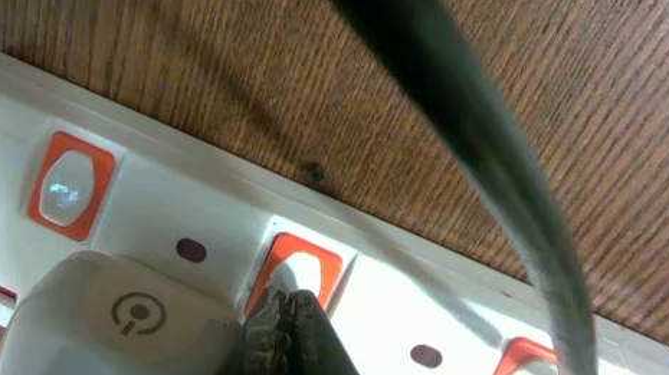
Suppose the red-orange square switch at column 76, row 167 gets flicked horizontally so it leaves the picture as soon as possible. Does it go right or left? Left
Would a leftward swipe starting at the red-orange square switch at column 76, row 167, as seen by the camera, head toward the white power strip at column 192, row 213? No
